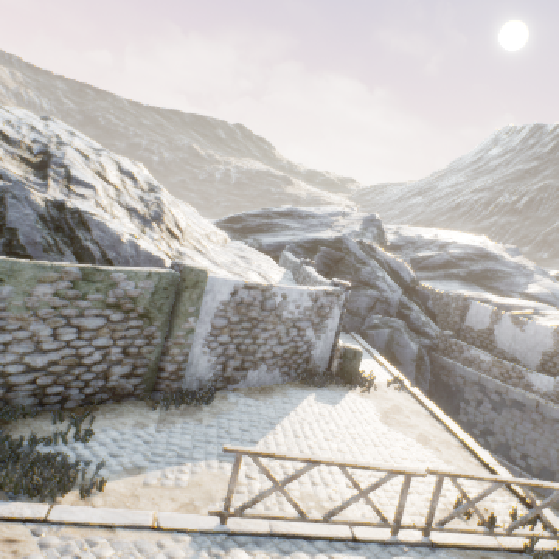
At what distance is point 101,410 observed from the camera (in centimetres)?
1129

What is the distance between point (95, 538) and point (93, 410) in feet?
13.4

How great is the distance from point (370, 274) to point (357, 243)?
2.51m

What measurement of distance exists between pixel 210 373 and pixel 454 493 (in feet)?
21.4

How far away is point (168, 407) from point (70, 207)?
5.75m

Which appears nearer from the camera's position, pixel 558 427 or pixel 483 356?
pixel 558 427

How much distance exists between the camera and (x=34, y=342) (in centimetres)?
1030

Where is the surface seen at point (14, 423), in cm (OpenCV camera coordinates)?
(-474, 259, 1013)

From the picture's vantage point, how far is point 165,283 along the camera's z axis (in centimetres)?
1178

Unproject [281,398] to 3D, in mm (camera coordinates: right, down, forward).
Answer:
(174, 3234, 14060)

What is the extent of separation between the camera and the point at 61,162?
59.8 ft

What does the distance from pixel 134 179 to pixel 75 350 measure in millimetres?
12221

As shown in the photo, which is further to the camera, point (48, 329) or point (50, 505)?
point (48, 329)

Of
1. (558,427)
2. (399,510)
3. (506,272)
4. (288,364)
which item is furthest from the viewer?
(506,272)

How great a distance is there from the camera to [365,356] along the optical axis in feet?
68.4

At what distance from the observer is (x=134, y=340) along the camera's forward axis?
11.7 metres

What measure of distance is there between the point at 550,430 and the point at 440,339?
677 centimetres

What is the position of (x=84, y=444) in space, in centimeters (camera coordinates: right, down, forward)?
(-341, 295, 981)

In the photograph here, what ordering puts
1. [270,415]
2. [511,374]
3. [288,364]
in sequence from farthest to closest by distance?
[511,374]
[288,364]
[270,415]

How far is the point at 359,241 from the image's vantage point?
90.1 ft

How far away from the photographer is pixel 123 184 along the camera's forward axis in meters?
20.7

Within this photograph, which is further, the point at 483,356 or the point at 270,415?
the point at 483,356

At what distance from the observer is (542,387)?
19964 millimetres
